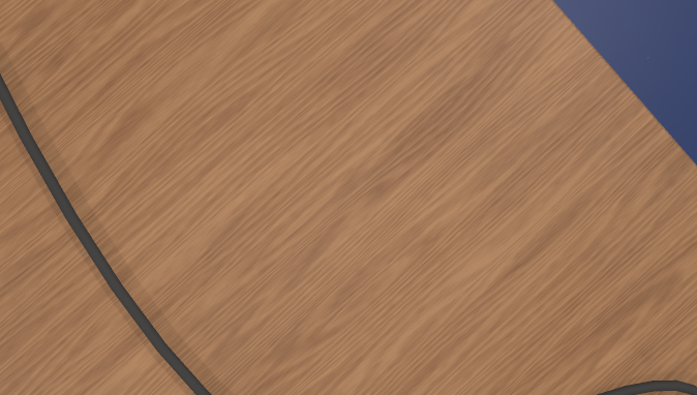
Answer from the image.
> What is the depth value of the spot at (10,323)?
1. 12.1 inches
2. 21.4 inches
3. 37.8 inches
1
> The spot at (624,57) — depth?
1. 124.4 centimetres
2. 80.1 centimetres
1
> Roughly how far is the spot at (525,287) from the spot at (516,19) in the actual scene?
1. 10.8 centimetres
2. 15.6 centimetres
2
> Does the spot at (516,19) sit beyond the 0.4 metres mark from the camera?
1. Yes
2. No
2
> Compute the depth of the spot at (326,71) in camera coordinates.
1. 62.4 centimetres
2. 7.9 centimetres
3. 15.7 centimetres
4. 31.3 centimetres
4
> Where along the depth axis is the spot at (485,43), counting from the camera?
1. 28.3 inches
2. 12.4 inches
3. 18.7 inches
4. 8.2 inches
2
